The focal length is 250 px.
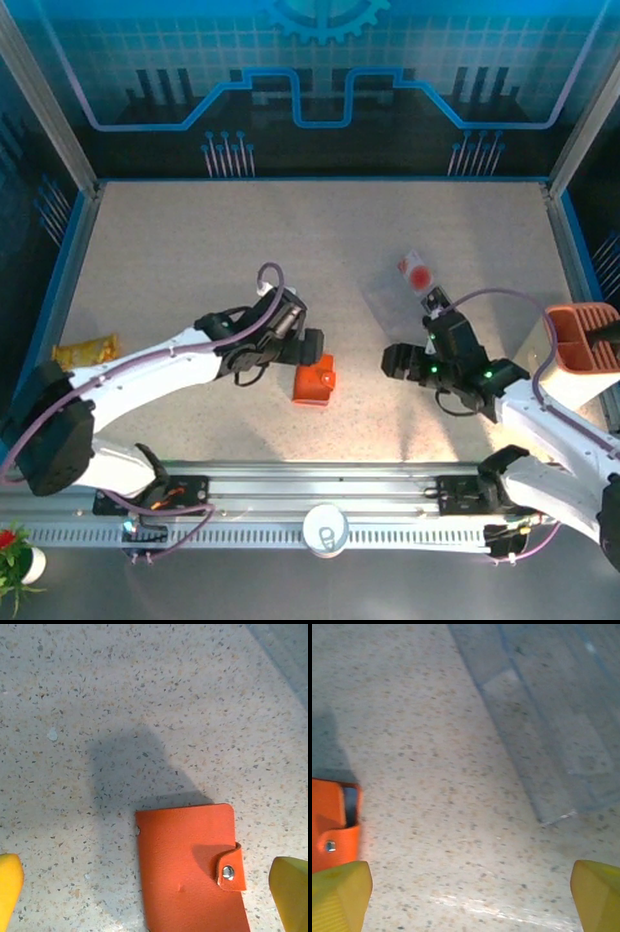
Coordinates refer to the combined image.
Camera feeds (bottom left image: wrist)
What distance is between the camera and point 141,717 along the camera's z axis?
0.203 metres

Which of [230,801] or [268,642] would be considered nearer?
[230,801]

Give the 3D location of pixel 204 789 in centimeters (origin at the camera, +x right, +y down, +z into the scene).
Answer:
(4.2, 1.0, 20.9)

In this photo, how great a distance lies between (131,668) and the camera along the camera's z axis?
0.206 m

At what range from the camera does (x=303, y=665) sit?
0.792 feet

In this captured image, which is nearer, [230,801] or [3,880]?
[3,880]

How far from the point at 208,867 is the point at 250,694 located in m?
0.154

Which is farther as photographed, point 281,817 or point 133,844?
point 281,817

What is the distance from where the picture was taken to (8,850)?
0.173 meters

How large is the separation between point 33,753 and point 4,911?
0.127 metres

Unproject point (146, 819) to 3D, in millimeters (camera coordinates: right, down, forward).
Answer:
(-6, 31, 184)

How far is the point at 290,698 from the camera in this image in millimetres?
235

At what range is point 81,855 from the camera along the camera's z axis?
0.183 m

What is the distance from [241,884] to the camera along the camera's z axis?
0.620 feet

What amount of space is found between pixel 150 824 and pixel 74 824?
0.186ft

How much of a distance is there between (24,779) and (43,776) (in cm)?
1.4

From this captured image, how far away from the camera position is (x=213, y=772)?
0.694ft

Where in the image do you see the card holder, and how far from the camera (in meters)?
(190, 871), 0.183 meters
